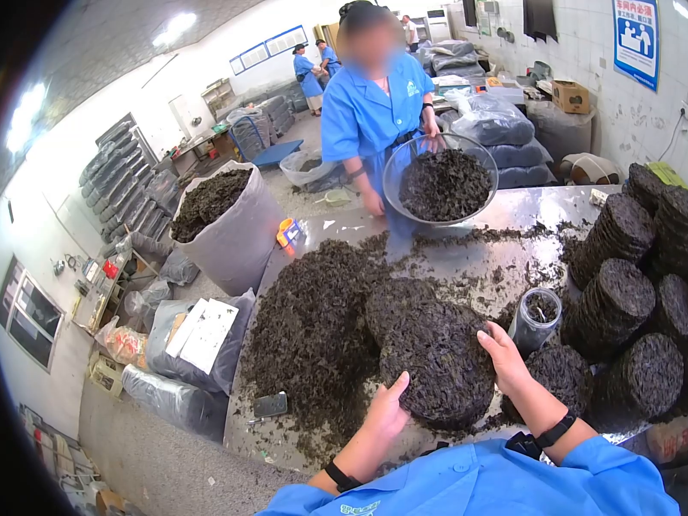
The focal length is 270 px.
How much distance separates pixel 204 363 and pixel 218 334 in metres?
0.138

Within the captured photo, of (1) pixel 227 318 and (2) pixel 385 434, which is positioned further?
(1) pixel 227 318

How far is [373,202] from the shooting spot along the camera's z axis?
114.8 cm

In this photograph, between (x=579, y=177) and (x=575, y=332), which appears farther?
(x=579, y=177)

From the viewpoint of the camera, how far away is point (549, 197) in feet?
3.074

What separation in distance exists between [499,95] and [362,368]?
2.146 meters

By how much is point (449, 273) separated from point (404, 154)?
52.5cm

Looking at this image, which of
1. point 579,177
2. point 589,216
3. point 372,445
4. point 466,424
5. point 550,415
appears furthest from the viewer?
point 579,177

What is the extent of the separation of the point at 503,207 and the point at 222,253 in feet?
4.261

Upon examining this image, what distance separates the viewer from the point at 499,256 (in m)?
0.852

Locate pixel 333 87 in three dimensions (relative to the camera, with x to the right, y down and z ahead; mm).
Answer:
(-65, -637, 845)

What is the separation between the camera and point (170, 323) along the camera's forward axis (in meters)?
1.131

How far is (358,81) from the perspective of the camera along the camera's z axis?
0.825 metres

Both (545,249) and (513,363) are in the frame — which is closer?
(513,363)

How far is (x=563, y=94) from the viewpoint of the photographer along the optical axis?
45.15 inches

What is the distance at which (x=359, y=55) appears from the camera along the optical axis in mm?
732

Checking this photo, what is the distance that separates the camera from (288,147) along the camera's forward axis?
12.188 feet

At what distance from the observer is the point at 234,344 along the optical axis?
1007 mm

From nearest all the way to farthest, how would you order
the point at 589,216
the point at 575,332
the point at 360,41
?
the point at 575,332 → the point at 360,41 → the point at 589,216

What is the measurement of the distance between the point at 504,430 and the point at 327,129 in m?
1.171

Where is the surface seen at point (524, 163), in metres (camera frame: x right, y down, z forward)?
(1.204, -0.659, 1.408)

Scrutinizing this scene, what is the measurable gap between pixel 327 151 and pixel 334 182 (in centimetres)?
169.6

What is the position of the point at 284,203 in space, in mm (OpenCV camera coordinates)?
(-679, -602, 2865)
